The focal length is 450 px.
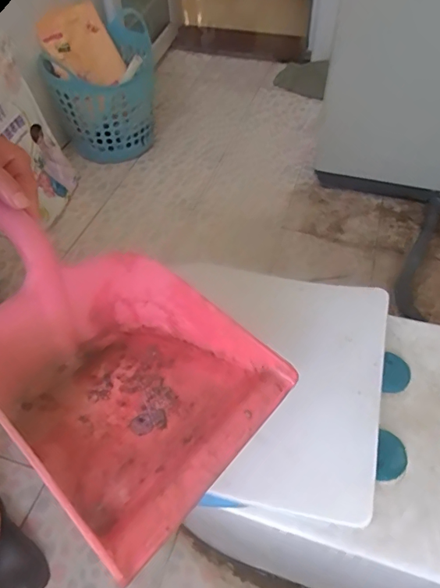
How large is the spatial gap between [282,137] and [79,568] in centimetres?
161.0

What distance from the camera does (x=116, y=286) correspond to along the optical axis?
18.86 inches

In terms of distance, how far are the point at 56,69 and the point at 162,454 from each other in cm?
149.9

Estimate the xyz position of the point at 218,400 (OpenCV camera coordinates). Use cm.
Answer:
(-0.2, 10.3, 43.4)

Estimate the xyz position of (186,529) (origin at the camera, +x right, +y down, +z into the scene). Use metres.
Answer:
(-0.066, 0.468, 0.895)

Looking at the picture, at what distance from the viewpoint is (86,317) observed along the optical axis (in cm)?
46.9

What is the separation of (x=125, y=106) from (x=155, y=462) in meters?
1.45

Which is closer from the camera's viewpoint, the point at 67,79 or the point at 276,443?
the point at 276,443

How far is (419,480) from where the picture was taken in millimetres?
563

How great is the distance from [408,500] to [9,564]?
28.48 inches

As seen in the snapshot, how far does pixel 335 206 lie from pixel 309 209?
8.7 cm

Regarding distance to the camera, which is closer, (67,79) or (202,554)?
(202,554)

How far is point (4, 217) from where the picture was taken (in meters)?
0.40

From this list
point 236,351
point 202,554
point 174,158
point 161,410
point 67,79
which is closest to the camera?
point 161,410

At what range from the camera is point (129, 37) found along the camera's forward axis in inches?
65.99

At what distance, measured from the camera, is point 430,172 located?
138.8cm

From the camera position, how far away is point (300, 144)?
177.9cm

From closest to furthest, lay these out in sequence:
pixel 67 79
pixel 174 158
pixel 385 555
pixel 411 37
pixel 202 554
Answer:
pixel 385 555 → pixel 202 554 → pixel 411 37 → pixel 67 79 → pixel 174 158

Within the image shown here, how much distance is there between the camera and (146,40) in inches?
65.05

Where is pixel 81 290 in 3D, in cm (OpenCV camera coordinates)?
(-13.8, -0.3, 45.3)

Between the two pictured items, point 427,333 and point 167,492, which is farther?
point 427,333

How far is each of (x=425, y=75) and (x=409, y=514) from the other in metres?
1.20

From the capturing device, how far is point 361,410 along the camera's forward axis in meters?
0.58
